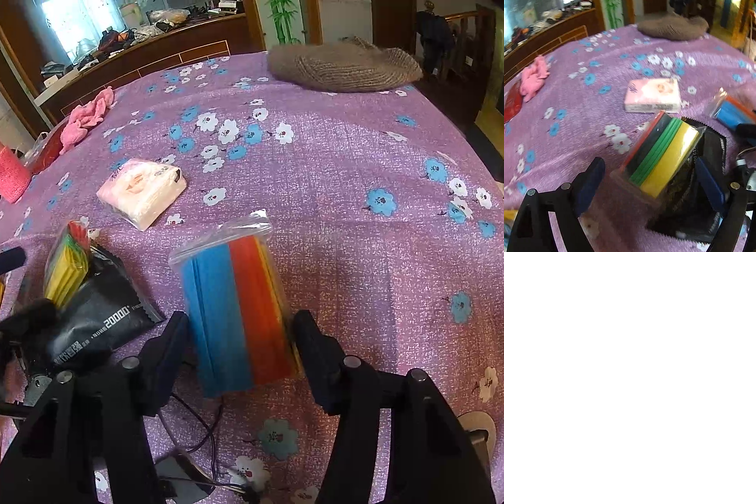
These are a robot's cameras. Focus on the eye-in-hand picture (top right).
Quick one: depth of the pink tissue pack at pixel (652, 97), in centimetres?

16.6

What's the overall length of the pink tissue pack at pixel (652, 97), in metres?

0.069

